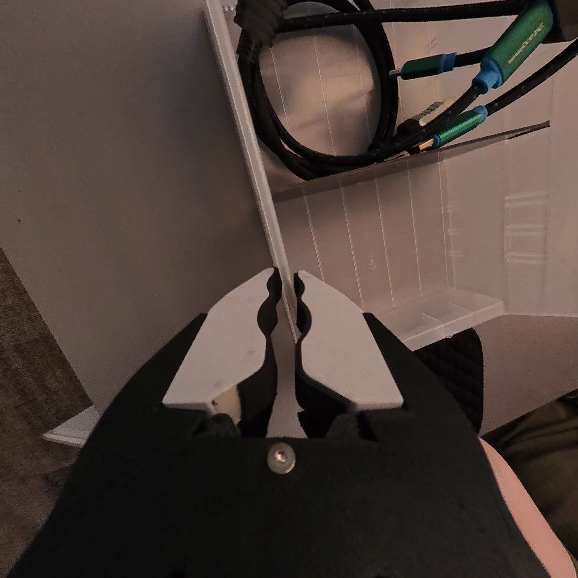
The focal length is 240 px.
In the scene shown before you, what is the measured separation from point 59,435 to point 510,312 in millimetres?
667

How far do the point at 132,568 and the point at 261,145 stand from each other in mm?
218

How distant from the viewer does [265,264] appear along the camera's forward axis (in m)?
0.21

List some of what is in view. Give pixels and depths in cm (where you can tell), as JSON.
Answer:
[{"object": "box wall", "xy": [250, 150], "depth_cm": 10.8}, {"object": "divider", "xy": [406, 159]}]

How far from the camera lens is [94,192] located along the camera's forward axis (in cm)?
17.1

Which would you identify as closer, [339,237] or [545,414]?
[339,237]

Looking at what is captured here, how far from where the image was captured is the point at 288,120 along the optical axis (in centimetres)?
19.2

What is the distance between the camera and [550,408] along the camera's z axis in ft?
1.20

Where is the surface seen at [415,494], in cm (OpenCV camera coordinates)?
(2.3, 3.8, 4.5)

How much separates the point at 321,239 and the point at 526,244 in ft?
0.54

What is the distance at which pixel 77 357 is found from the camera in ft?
0.62

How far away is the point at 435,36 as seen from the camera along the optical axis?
8.08 inches

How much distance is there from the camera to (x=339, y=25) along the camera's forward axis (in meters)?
0.18

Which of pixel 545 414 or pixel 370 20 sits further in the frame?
pixel 545 414

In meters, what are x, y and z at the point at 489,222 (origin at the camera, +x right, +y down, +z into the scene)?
(0.177, -0.059, 0.214)

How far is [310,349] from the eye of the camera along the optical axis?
0.262 feet

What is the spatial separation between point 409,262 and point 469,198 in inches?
2.98

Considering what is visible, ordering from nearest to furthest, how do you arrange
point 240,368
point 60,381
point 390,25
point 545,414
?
point 240,368 → point 390,25 → point 545,414 → point 60,381
